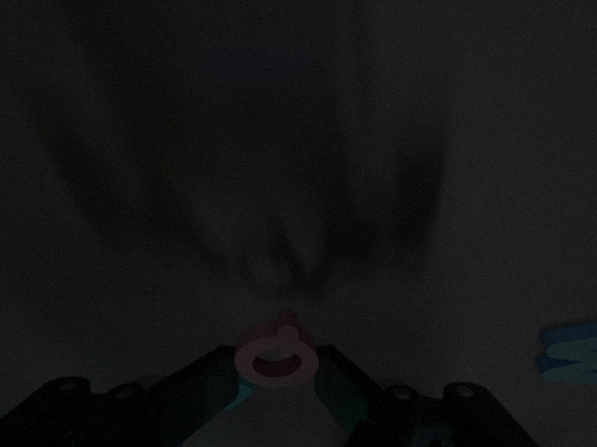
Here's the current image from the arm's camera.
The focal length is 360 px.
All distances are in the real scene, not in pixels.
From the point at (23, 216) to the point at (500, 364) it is 239 millimeters.
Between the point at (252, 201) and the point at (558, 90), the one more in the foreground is the point at (558, 90).
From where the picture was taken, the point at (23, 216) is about 158 millimeters away.
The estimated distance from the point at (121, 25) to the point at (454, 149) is 113 millimeters.
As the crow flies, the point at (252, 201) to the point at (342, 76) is 57 millimeters.
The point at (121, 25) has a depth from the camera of 109 millimeters.
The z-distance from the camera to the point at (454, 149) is 122 millimeters.
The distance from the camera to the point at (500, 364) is 184 millimeters.
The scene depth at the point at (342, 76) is 112 millimeters.
